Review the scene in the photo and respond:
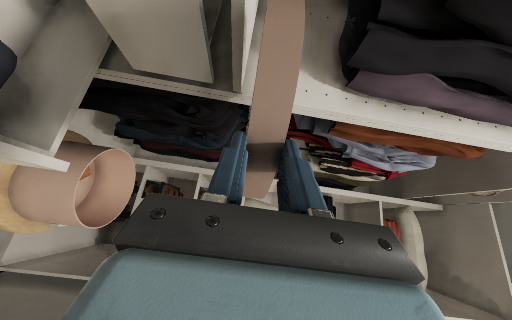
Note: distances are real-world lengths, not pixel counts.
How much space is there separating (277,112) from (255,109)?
1.7cm

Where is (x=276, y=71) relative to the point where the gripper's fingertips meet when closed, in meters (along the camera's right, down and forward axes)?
(0.009, -0.055, -0.024)

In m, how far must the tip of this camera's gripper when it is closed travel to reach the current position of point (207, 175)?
1.047

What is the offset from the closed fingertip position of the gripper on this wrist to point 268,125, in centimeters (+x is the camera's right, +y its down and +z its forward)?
(0.3, -1.8, -1.6)

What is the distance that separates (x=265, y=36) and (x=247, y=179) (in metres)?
0.115

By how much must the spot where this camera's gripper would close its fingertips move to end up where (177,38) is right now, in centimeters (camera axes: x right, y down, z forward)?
(-12.9, -18.2, 12.8)

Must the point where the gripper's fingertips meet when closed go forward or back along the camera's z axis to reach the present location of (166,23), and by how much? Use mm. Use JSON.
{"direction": "forward", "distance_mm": 107}

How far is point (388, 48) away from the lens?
0.982ft

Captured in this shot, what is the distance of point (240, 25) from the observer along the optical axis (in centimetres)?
25.1

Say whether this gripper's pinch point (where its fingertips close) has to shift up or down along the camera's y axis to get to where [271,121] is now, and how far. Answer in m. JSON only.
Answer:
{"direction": "up", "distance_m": 0.020}

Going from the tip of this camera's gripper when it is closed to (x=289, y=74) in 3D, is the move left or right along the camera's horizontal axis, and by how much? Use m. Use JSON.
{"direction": "right", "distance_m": 0.018}

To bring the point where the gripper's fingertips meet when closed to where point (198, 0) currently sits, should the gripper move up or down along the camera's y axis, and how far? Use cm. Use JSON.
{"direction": "up", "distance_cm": 19.3}

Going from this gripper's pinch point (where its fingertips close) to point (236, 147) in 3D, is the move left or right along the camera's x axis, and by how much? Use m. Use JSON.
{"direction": "left", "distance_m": 0.019}

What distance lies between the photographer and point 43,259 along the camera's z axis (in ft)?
2.701

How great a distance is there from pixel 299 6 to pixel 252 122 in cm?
10.1

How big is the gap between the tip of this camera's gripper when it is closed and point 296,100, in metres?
0.288

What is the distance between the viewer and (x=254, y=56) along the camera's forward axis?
0.422 m

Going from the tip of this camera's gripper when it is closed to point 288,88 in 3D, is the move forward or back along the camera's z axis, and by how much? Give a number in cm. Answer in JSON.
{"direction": "back", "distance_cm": 2.3}

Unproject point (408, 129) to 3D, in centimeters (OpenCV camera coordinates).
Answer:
(36.7, -7.3, 43.2)

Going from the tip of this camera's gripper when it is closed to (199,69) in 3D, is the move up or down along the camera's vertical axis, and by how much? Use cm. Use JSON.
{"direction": "up", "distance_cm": 16.2}
